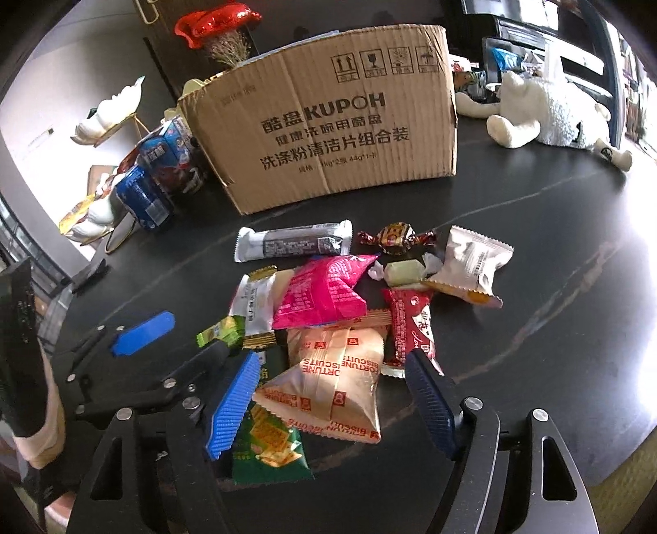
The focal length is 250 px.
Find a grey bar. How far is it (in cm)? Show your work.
Pixel: (296, 245)
Edges: (291, 227), (294, 256)
Size in the image = √((294 - 291)² + (256 - 227)²) = 29 px
Actual size ≈ 2.4 cm
Distance = focal length · actual size / size in the image = 250 · 2.4 / 29 = 20.7 cm
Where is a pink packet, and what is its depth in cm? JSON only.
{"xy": [325, 296], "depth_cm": 14.2}
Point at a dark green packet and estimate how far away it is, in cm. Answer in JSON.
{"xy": [267, 448], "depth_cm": 11.8}
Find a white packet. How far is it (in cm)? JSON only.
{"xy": [472, 263], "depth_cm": 13.3}
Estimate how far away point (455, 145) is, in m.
0.185
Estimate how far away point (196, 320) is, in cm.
20.1
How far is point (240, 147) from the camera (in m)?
0.190
